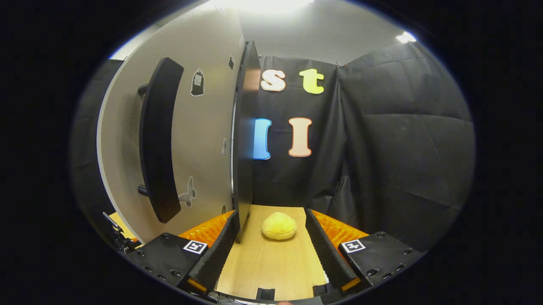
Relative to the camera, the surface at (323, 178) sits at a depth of 0.893 metres.
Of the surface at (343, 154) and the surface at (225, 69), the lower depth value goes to the surface at (225, 69).
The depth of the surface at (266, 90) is 0.848 metres.
